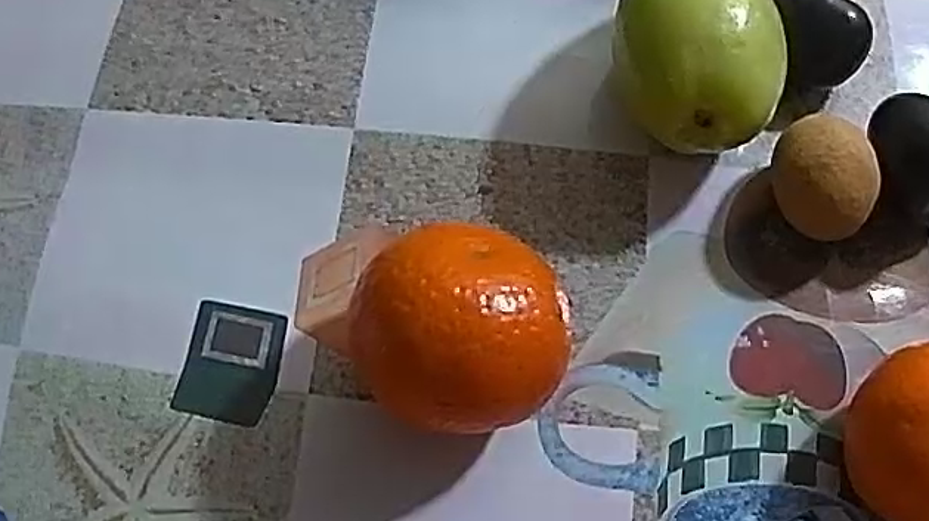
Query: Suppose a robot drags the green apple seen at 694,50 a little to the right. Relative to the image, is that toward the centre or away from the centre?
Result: Away from the centre
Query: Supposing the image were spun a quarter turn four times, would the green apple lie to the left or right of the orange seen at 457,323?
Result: Right
